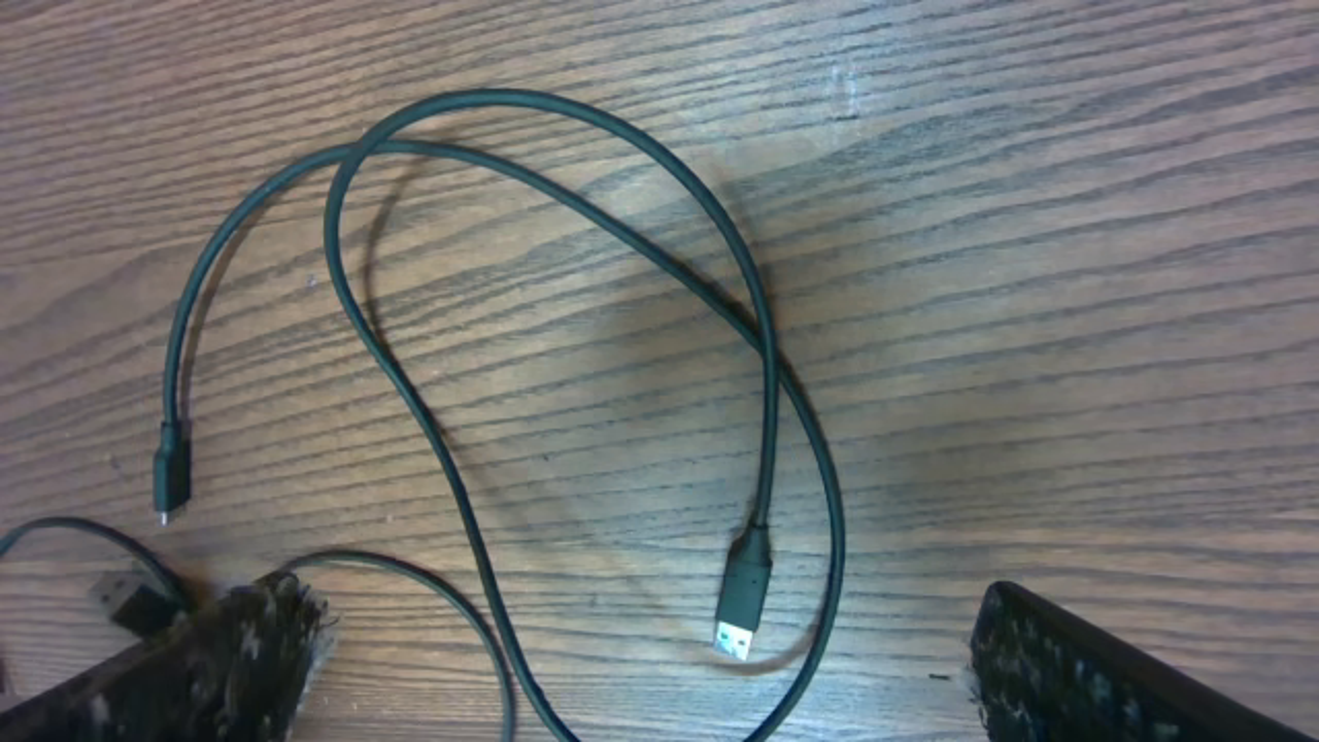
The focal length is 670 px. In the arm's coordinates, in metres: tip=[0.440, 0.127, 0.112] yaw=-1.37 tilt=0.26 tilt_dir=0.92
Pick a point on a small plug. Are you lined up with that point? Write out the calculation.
Small plug: at (749, 555)
Spot straight below the gripper: (721, 394)
Gap right in the image ≈ 0.011 m
Gap up in the image ≈ -0.051 m
Image right, in the arm's axes = (cos(yaw), sin(yaw)) = (cos(-1.37), sin(-1.37)) = (0.199, -0.980)
Image up, in the arm's axes = (-sin(yaw), cos(yaw)) = (0.980, 0.199)
Move = gap right × image right + gap up × image up = 0.011 × (0.199, -0.980) + (-0.051) × (0.980, 0.199) = (-0.048, -0.021) m
Goal = tip + move = (0.440, 0.127) + (-0.048, -0.021) = (0.392, 0.106) m
Length of the move = √((-0.048)² + (-0.021)²) = 0.052 m
Lined up (within 0.02 m)? 0.052 ≥ 0.02, so no
